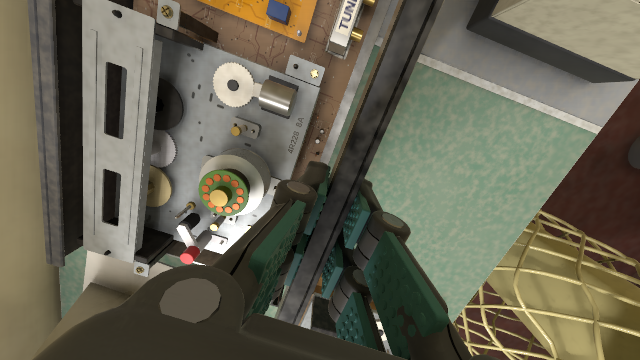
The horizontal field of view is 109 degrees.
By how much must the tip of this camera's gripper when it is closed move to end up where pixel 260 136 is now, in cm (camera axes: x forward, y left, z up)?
(10.8, 6.4, 6.6)

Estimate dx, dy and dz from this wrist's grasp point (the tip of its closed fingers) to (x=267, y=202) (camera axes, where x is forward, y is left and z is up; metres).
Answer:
(0.133, 0.063, -0.004)

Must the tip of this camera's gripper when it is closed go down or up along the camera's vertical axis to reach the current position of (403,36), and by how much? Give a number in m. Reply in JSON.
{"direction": "up", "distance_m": 0.075}

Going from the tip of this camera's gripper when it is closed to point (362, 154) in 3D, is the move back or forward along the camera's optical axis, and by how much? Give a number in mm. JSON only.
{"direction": "back", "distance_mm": 27}

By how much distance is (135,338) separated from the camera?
26 millimetres

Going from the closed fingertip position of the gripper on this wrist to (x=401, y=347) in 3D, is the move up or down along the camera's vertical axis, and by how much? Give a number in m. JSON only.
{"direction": "down", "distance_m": 0.021}

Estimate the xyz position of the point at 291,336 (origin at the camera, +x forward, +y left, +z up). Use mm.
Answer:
(38, 5, -26)

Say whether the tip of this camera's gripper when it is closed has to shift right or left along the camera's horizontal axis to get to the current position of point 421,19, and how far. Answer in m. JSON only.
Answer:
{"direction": "right", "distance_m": 0.033}

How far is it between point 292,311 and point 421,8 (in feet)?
0.51

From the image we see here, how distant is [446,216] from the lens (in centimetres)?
29.9

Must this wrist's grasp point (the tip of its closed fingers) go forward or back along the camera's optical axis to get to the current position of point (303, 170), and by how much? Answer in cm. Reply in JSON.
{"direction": "forward", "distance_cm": 14.5}

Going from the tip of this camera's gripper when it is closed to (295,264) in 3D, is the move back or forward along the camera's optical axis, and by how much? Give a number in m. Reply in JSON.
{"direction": "back", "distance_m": 0.024}

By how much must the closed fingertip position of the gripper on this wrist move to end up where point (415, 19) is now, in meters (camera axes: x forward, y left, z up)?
(-0.045, -0.031, 0.080)

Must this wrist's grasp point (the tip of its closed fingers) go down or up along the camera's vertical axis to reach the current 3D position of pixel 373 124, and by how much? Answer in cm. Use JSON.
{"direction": "up", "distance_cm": 4.5}

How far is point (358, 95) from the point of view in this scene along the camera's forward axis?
253 mm

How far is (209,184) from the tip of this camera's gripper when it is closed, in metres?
0.12

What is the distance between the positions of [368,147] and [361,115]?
0.01 metres

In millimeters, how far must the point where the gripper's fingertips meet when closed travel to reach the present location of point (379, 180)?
175

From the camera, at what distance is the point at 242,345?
0.03 metres
